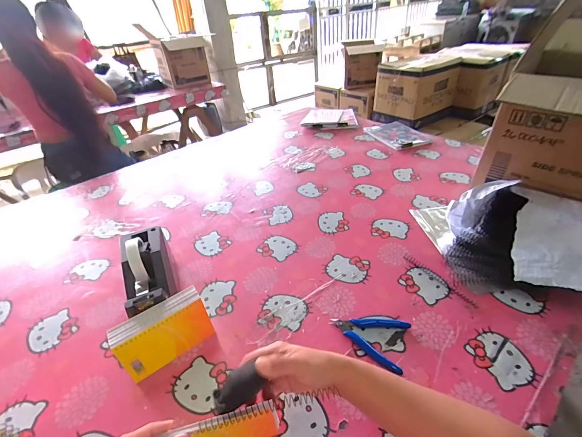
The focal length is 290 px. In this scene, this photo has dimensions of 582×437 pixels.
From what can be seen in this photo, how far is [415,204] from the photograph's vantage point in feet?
2.467

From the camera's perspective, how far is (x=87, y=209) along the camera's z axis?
2.808ft

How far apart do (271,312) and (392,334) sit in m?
0.203

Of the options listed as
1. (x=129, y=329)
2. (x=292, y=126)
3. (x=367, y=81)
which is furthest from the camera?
(x=367, y=81)

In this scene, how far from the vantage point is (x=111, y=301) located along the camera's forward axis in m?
0.560

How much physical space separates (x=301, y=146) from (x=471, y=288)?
748 mm

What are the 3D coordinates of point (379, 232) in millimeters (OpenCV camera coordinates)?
(201, 32, 668)

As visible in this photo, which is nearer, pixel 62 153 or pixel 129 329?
pixel 129 329

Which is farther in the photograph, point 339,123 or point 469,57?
point 469,57

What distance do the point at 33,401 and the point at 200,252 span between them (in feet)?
1.129

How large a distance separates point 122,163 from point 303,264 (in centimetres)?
147.9

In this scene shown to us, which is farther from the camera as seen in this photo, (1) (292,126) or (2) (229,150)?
(1) (292,126)

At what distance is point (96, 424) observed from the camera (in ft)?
1.305

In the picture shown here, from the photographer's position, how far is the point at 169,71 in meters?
1.950

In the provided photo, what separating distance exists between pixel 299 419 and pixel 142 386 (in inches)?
9.20

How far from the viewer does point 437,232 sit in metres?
0.657

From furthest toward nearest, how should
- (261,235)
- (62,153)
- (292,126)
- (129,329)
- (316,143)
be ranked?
(62,153)
(292,126)
(316,143)
(261,235)
(129,329)

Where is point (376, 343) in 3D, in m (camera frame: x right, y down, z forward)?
(0.134, 0.195, 0.461)

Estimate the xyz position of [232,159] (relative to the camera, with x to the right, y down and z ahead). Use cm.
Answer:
(-20.9, -21.0, 104.6)

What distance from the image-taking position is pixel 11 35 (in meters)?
1.174

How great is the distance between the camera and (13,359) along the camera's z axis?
0.478 metres

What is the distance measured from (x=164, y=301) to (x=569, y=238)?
2.216 feet

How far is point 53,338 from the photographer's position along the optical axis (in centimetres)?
50.6
